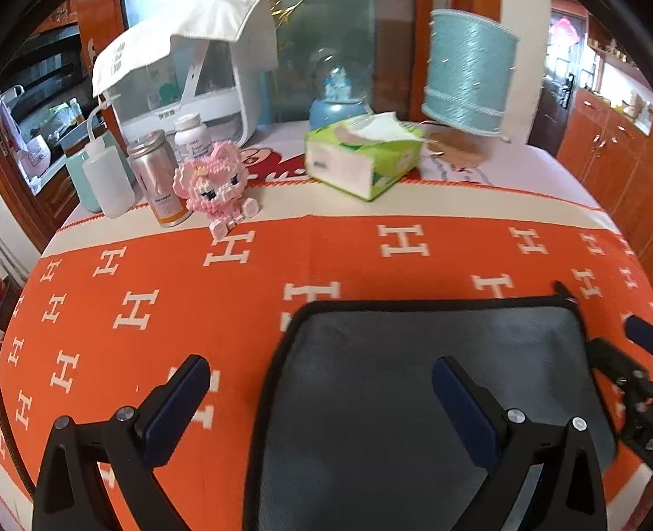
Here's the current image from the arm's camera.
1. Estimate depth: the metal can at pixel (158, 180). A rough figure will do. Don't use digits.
Twenty-four centimetres.
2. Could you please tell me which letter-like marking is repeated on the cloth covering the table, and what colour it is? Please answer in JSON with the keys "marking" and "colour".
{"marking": "H", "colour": "cream"}
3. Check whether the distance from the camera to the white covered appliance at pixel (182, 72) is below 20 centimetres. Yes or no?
No.
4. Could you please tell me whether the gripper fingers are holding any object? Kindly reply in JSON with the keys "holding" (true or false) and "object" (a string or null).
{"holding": false, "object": null}
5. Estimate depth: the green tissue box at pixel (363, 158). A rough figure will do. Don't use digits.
Twenty-six centimetres.
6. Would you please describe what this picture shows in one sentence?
Black gripper fingers reach over a table covered with a patterned cloth, where a dark grey mat lies in front of a tissue box, a pink figurine, bottles and a white covered appliance, with wooden cabinets in the background.
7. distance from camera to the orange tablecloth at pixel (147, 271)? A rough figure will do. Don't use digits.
Twenty-four centimetres.
